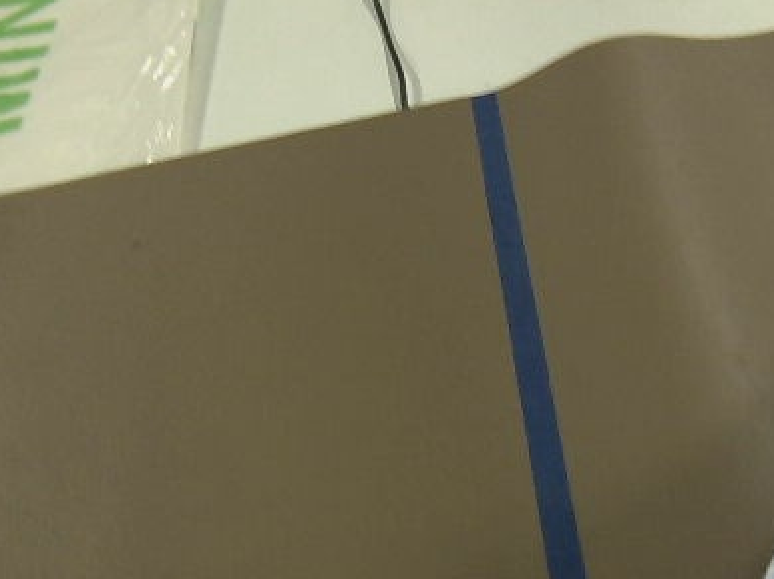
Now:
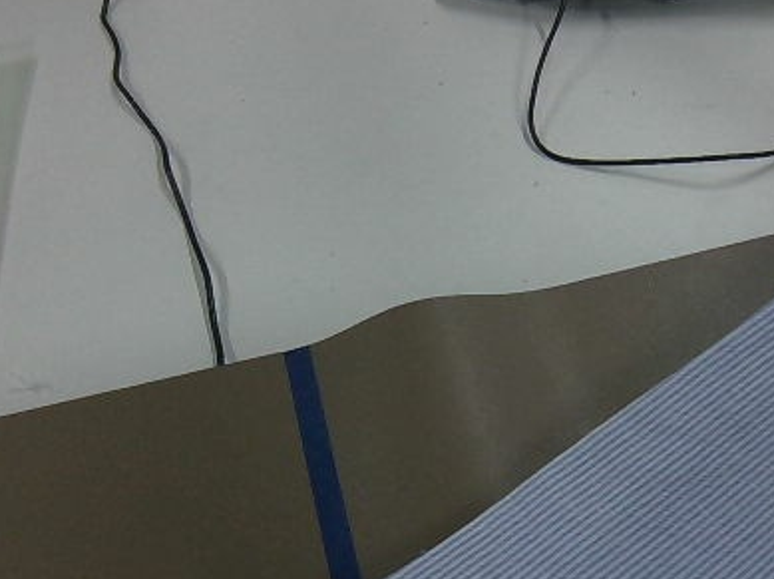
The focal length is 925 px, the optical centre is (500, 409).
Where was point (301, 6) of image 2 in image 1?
out of view
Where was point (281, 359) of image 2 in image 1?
[468, 104]
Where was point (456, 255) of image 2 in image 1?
hidden
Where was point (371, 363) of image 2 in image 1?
[557, 106]
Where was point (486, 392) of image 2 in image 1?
[677, 136]
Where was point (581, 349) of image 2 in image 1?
out of view
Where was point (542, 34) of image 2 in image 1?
out of view
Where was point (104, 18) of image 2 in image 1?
out of view
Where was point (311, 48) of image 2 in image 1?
out of view
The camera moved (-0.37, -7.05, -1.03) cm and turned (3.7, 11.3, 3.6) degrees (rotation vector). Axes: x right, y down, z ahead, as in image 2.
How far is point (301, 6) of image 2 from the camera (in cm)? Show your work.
In image 1: out of view, so can't triangulate
Depth by eye ≈ 63.1 cm
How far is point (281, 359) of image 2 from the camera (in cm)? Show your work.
In image 1: (468, 104)
Lens distortion: small
With the camera's turn undone = (468, 104) rotated by (-3.7, -11.3, -3.6) degrees = (266, 170)
Disparity in y = 170 - 359 = -189 px
Pixels from centre = 170 - 409 = -239 px
Depth = (focal length × move down - pixels from centre × move ahead) / disparity = (925 × (-7.05) - (-239) × (-1.03)) / (-189) = (-6521.25 - 246.17) / (-189) = -6767.42 / (-189) = 35.8 cm
